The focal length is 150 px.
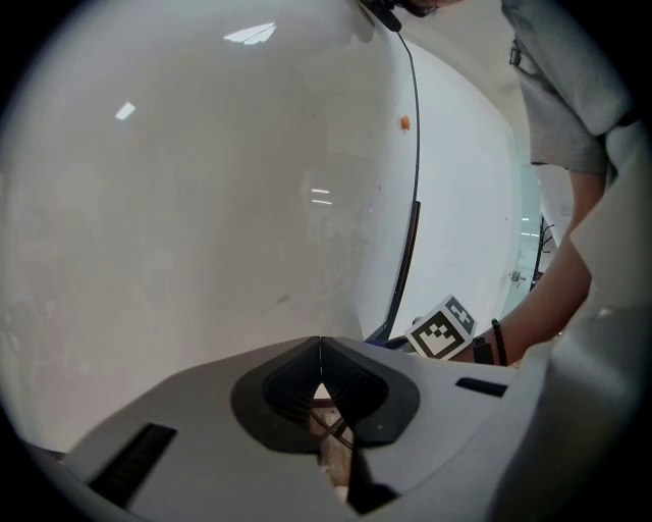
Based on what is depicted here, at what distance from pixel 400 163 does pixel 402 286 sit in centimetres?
28.6

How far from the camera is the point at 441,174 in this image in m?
0.590

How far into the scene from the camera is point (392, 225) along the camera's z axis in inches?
10.14

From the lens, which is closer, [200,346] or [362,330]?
[200,346]

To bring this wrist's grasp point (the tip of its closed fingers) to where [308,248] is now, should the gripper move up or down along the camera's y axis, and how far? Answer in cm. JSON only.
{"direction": "up", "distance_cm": 6.4}

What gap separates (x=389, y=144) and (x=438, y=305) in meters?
0.241

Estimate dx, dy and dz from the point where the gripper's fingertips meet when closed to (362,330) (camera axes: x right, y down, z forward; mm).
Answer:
(61, 80, 163)

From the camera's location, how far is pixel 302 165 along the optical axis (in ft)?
0.340

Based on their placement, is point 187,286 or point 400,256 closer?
point 187,286

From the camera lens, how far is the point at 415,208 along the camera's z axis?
0.329 m

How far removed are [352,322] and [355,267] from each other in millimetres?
98

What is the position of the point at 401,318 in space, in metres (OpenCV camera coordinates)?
(0.397, 0.301, 0.725)

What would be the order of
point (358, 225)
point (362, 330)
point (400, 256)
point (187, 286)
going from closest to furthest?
point (187, 286) < point (358, 225) < point (362, 330) < point (400, 256)

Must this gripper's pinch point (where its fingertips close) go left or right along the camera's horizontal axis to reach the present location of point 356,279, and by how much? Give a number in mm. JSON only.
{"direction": "right", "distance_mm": 33}

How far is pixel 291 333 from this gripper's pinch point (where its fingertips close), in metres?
0.053

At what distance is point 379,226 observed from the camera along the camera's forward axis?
0.719ft

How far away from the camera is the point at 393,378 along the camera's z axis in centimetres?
5.3

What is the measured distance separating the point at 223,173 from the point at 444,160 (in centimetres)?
94.8

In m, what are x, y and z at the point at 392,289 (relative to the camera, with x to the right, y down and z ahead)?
(0.160, 0.067, 0.346)

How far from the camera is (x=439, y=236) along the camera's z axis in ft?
2.136

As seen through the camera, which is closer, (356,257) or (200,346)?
(200,346)

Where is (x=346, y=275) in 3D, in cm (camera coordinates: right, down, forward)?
(2.6, 1.8, 18.3)

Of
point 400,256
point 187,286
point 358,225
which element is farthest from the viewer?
point 400,256

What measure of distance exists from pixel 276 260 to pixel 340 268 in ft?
0.268

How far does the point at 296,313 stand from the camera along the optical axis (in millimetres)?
138

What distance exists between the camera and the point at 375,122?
15.5cm

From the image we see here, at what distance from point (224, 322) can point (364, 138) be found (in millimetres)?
223
